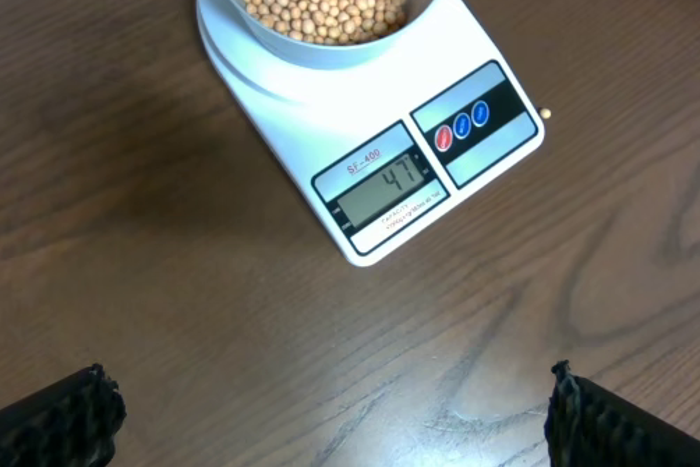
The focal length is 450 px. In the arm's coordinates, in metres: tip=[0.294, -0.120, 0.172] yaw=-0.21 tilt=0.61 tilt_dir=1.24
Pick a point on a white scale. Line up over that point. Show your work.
White scale: pixel (308, 158)
Going straight down, the gripper lands at: (311, 343)
Offset right in the picture ≈ -0.004 m
Offset up in the picture ≈ 0.105 m
Picture right, in the arm's axes = (cos(yaw), sin(yaw)) = (cos(-0.21), sin(-0.21)) = (0.978, -0.208)
Picture up, in the arm's axes = (-sin(yaw), cos(yaw)) = (0.208, 0.978)
Move = offset right × picture right + offset up × picture up = -0.004 × (0.978, -0.208) + 0.105 × (0.208, 0.978) = (0.018, 0.104) m
Target = tip + move = (0.294, -0.120) + (0.018, 0.104) = (0.312, -0.016) m
Distance to move = √(0.018² + 0.104²) = 0.106 m
Lined up before the move (within 0.02 m)? 0.106 ≥ 0.02, so no
